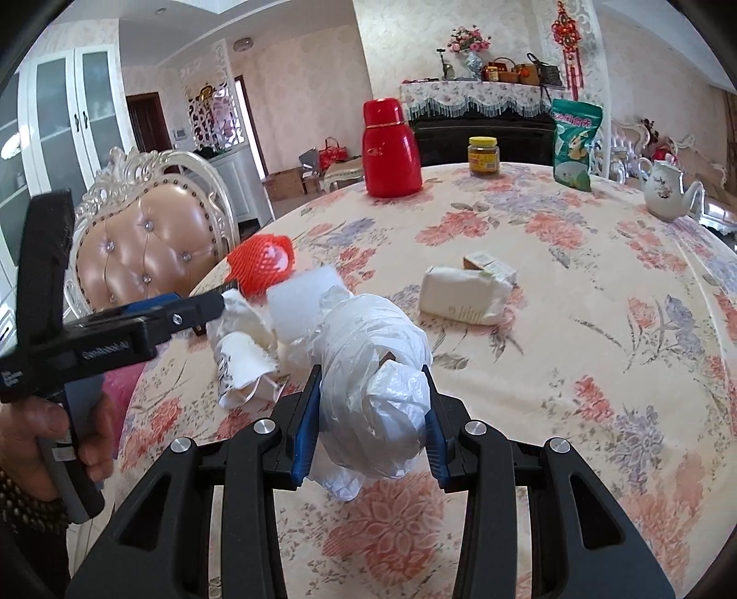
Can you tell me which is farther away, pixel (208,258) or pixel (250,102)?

pixel (250,102)

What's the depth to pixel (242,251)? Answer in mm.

388

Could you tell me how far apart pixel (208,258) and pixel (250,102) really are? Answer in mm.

4041

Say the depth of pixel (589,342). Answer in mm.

219

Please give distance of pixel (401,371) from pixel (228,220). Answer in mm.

648

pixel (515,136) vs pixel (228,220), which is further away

pixel (515,136)

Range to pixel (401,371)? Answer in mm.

94

